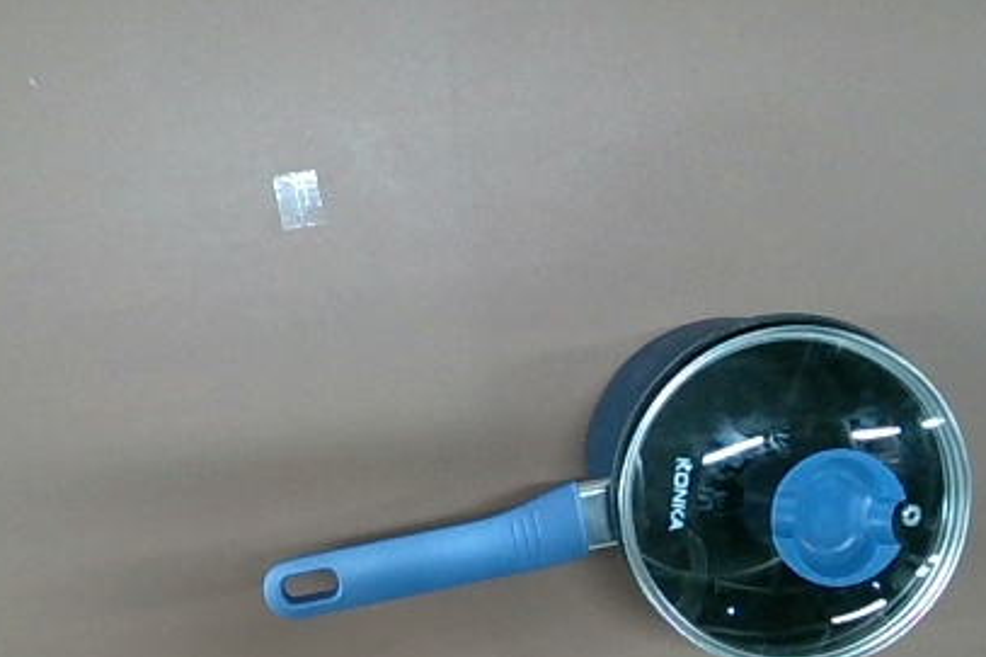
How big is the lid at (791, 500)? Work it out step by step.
Real size ≈ 17.0 cm
Opposite edges: (671, 621), (920, 372)
Apparent size = √((920 − 671)² + (621 − 372)²) = 352 px
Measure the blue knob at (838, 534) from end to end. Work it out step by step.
Real size ≈ 6.0 cm
Opposite edges: (838, 449), (838, 585)
Apparent size = 585 − 449 = 136 px
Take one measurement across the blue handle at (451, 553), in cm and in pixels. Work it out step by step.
Real size ≈ 15.9 cm
Opposite edges: (269, 604), (582, 518)
Apparent size = √((582 − 269)² + (604 − 518)²) = 325 px
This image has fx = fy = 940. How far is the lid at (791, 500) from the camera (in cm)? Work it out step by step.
Depth = focal length × real size ÷ apparent size = 940 × 17.0 ÷ 352 = 45.4 cm
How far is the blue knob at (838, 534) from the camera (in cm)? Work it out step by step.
Depth = focal length × real size ÷ apparent size = 940 × 6.0 ÷ 136 = 41.5 cm
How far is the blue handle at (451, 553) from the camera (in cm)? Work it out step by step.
Depth = focal length × real size ÷ apparent size = 940 × 15.9 ÷ 325 = 46.0 cm
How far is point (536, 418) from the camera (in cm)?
53.8
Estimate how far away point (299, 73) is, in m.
0.516
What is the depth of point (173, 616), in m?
0.550
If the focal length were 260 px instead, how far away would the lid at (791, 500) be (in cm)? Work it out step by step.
Depth = focal length × real size ÷ apparent size = 260 × 17.0 ÷ 352 = 12.6 cm
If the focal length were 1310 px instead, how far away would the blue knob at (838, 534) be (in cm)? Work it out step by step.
Depth = focal length × real size ÷ apparent size = 1310 × 6.0 ÷ 136 = 57.8 cm
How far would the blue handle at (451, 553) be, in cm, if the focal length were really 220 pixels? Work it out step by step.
Depth = focal length × real size ÷ apparent size = 220 × 15.9 ÷ 325 = 10.8 cm
